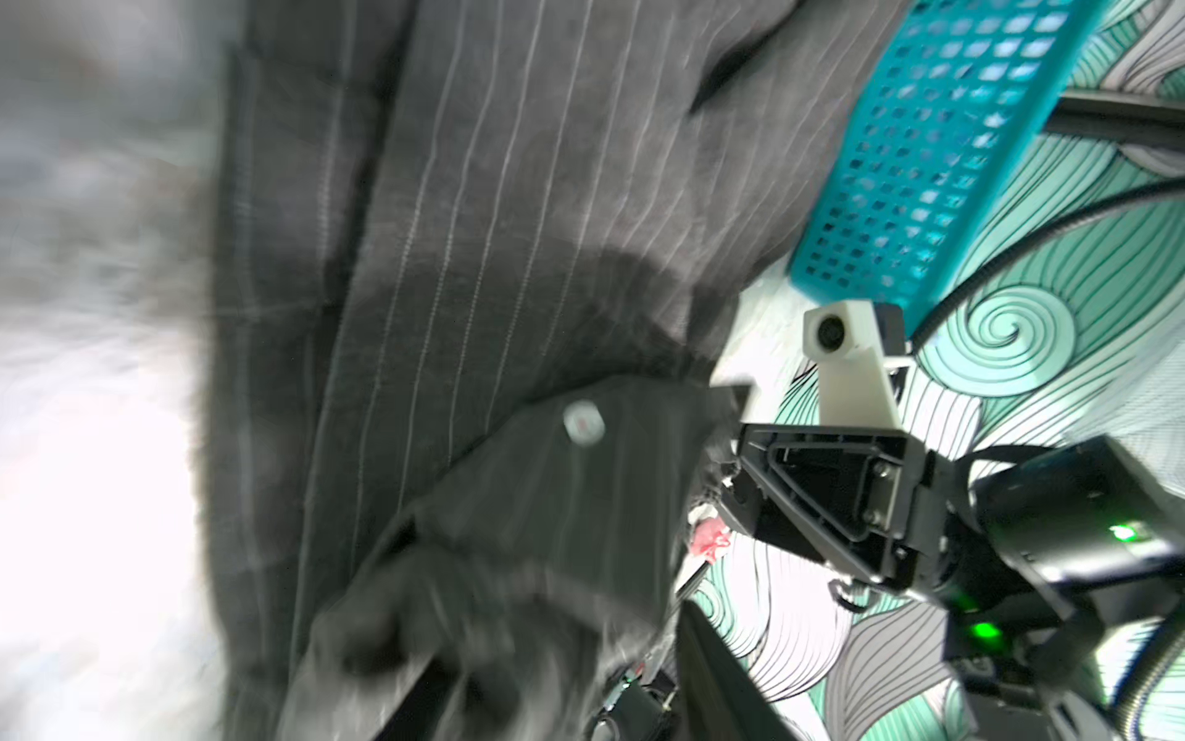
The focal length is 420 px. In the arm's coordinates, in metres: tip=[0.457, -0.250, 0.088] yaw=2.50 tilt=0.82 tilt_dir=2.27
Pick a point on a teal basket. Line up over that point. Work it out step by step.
Teal basket: pixel (964, 88)
Spot straight below the gripper: (415, 448)
Error right in the picture ≈ 0.343 m
Error up in the picture ≈ 0.081 m
Picture right, in the arm's axes = (cos(yaw), sin(yaw)) = (cos(2.50), sin(2.50)) = (-0.801, 0.598)
Picture up, in the arm's axes = (-sin(yaw), cos(yaw)) = (-0.598, -0.801)
Move = error right × picture right + error up × picture up = 0.343 × (-0.801, 0.598) + 0.081 × (-0.598, -0.801) = (-0.323, 0.140) m
New position = tip + move = (0.457, -0.250) + (-0.323, 0.140) = (0.134, -0.110) m
Length of the move = √((-0.323)² + 0.140²) = 0.352 m
Lined up before the move (within 0.02 m)? 0.352 ≥ 0.02, so no
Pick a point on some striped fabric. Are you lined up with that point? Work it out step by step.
Striped fabric: pixel (495, 233)
Spot straight below the gripper: (415, 448)
Error right in the picture ≈ 0.024 m
Error up in the picture ≈ 0.064 m
Picture right, in the arm's axes = (cos(yaw), sin(yaw)) = (cos(2.50), sin(2.50)) = (-0.801, 0.598)
Picture up, in the arm's axes = (-sin(yaw), cos(yaw)) = (-0.598, -0.801)
Move = error right × picture right + error up × picture up = 0.024 × (-0.801, 0.598) + 0.064 × (-0.598, -0.801) = (-0.057, -0.037) m
New position = tip + move = (0.457, -0.250) + (-0.057, -0.037) = (0.400, -0.287) m
Length of the move = √((-0.057)² + (-0.037)²) = 0.068 m
Lined up (within 0.02 m)? 0.068 ≥ 0.02, so no
